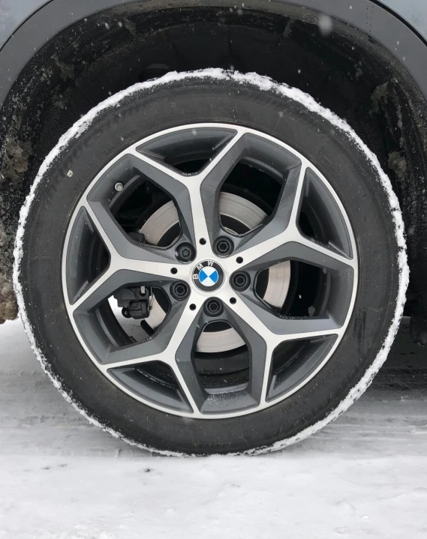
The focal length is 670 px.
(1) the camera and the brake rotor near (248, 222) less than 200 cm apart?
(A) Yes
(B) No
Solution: (A) Yes
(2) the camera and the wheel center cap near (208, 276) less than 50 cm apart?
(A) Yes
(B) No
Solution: (B) No
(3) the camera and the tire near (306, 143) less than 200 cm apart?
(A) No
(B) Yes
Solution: (B) Yes
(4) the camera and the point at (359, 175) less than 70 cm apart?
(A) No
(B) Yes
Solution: (A) No
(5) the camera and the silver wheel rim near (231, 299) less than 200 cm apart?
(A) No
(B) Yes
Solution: (B) Yes
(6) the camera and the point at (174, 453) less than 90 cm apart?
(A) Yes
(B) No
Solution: (B) No
